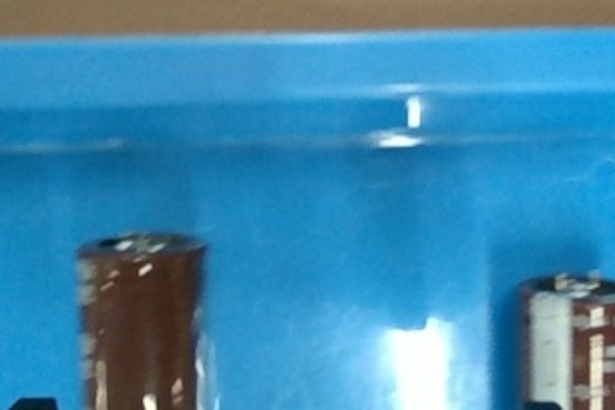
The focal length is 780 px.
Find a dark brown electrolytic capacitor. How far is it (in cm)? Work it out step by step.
Pixel: (141, 280)
Opposite edges: (86, 381), (198, 380)
Size in the image = √((198 - 86)² + (381 - 380)²) = 112 px
True size ≈ 2.4 cm
Depth = focal length × true size / size in the image = 780 × 2.4 / 112 = 16.7 cm
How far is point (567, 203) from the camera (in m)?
0.20
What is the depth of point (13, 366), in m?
0.19
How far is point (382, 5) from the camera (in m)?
0.20
